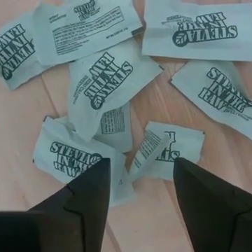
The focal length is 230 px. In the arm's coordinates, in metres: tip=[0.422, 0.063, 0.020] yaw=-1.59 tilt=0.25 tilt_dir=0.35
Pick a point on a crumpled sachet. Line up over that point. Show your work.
Crumpled sachet: at (168, 148)
Going straight down, the gripper lands at: (143, 152)
Gap right in the picture ≈ 0.016 m
Gap up in the picture ≈ 0.002 m
Picture right, in the arm's axes = (cos(yaw), sin(yaw)) = (cos(-1.59), sin(-1.59)) = (-0.019, -1.000)
Picture up, in the arm's axes = (-sin(yaw), cos(yaw)) = (1.000, -0.019)
Move = gap right × picture right + gap up × picture up = 0.016 × (-0.019, -1.000) + 0.002 × (1.000, -0.019) = (0.002, -0.016) m
Goal = tip + move = (0.422, 0.063) + (0.002, -0.016) = (0.424, 0.047) m
Length of the move = √(0.002² + (-0.016)²) = 0.016 m
Lined up before moving (within 0.02 m)? 0.016 < 0.02, so yes
